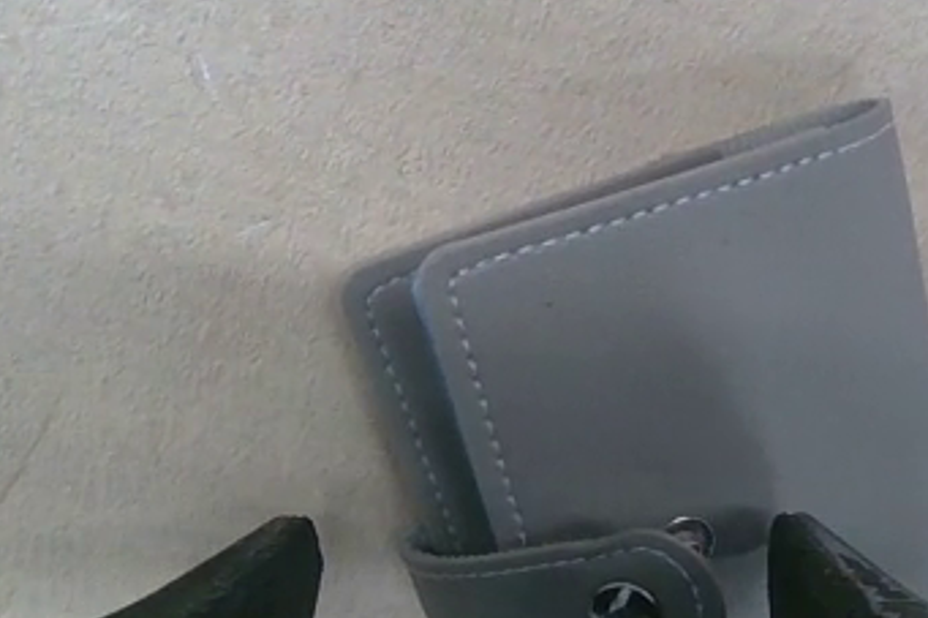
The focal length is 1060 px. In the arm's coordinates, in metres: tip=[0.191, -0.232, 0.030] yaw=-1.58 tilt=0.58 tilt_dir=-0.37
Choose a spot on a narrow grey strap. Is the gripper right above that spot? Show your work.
Narrow grey strap: pixel (619, 608)
Spot straight below the gripper: (540, 538)
Gap right in the picture ≈ 0.009 m
Gap up in the picture ≈ -0.006 m
Picture right, in the arm's axes = (cos(yaw), sin(yaw)) = (cos(-1.58), sin(-1.58)) = (-0.009, -1.000)
Picture up, in the arm's axes = (-sin(yaw), cos(yaw)) = (1.000, -0.009)
Move = gap right × picture right + gap up × picture up = 0.009 × (-0.009, -1.000) + (-0.006) × (1.000, -0.009) = (-0.006, -0.009) m
Goal = tip + move = (0.191, -0.232) + (-0.006, -0.009) = (0.185, -0.241) m
Length of the move = √((-0.006)² + (-0.009)²) = 0.011 m
Lined up (within 0.02 m)? 0.011 < 0.02, so yes
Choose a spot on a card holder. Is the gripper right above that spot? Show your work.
Card holder: pixel (678, 352)
Spot straight below the gripper: (540, 538)
Gap right in the picture ≈ 0.020 m
Gap up in the picture ≈ 0.026 m
Picture right, in the arm's axes = (cos(yaw), sin(yaw)) = (cos(-1.58), sin(-1.58)) = (-0.009, -1.000)
Picture up, in the arm's axes = (-sin(yaw), cos(yaw)) = (1.000, -0.009)
Move = gap right × picture right + gap up × picture up = 0.020 × (-0.009, -1.000) + 0.026 × (1.000, -0.009) = (0.026, -0.020) m
Goal = tip + move = (0.191, -0.232) + (0.026, -0.020) = (0.217, -0.252) m
Length of the move = √(0.026² + (-0.020)²) = 0.033 m
Lined up (within 0.02 m)? 0.033 ≥ 0.02, so no
